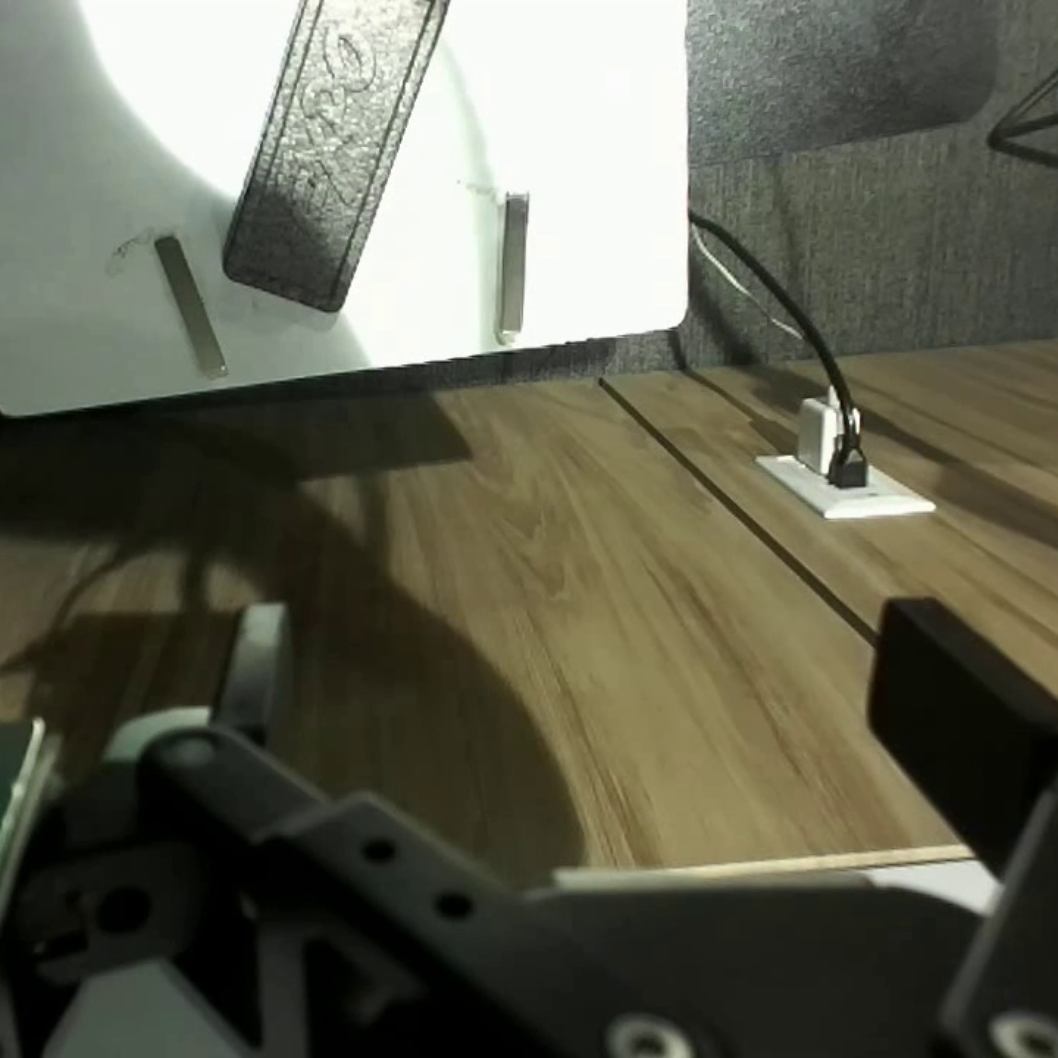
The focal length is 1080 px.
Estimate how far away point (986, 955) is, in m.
0.077
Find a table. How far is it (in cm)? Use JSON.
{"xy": [43, 265], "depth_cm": 44.8}
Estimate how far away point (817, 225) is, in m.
1.229
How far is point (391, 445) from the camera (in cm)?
106.9
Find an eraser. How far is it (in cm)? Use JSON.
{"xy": [337, 153], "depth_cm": 40.7}
